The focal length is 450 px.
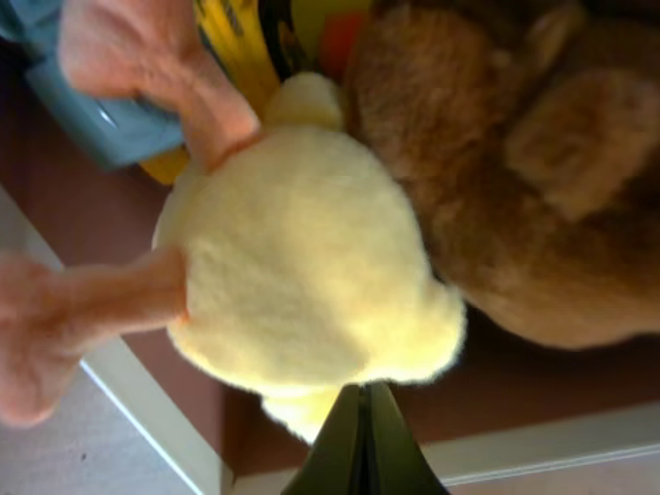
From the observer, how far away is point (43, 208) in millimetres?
133

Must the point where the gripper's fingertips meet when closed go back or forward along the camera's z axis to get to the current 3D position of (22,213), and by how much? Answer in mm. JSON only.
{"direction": "forward", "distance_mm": 33}

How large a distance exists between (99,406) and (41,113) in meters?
0.200

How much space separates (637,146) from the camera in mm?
76

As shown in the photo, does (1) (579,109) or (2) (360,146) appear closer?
(1) (579,109)

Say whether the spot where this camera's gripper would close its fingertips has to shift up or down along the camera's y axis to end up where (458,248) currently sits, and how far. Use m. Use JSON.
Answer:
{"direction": "up", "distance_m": 0.034}

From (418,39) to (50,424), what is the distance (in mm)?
315

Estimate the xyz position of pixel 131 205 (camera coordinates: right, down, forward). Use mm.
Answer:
(-70, -15, 164)

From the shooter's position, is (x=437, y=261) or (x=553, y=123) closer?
(x=553, y=123)

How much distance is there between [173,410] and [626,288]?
0.483 feet

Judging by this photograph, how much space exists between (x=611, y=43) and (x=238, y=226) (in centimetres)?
8.6

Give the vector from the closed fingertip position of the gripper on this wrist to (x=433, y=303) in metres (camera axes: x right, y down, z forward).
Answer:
(0.018, -0.020, 0.015)

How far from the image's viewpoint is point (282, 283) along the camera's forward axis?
0.100 meters

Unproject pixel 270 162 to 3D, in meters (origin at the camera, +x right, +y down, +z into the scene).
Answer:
(-0.013, -0.019, 0.102)

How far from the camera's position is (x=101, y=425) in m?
0.286

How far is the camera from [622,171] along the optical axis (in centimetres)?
7.9

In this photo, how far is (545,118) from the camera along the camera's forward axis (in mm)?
85

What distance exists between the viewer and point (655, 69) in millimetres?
78

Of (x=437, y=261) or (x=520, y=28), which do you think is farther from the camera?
(x=437, y=261)

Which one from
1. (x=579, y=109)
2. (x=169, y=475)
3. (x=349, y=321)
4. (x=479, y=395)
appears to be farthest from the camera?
(x=169, y=475)

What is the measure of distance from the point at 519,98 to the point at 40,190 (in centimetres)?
13.0

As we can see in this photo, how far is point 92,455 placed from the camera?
0.990 feet

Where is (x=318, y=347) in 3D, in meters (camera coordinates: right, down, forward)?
(-0.002, 0.023, 0.102)

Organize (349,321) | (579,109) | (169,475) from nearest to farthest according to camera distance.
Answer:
(579,109)
(349,321)
(169,475)

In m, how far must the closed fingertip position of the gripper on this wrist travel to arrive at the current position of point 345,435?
0.025

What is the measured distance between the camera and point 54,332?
8.7 cm

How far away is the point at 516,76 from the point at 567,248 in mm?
38
